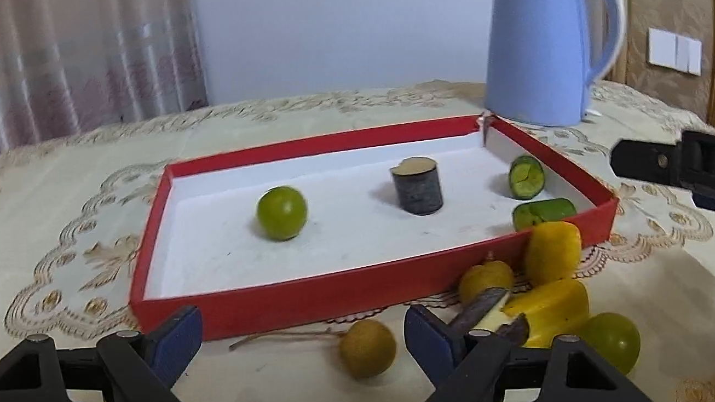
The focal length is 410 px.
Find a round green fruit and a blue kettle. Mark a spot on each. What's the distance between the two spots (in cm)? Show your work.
Round green fruit: pixel (281, 213), depth ~ 27.1 cm
Blue kettle: pixel (540, 40), depth ~ 42.6 cm
Offset across the image ~ 38.4 cm
Depth offset = 42.6 - 27.1 = 15.5 cm
Total distance = sqrt(offset across the image**2 + depth offset**2) = sqrt(38.4**2 + 15.5**2) = 41.4 cm
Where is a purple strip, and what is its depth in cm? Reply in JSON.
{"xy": [483, 311], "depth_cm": 16.3}
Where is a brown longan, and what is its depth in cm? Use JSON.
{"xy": [367, 348], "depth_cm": 17.3}
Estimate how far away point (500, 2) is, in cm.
44.9
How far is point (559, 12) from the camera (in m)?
0.400
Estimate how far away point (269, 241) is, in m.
0.285
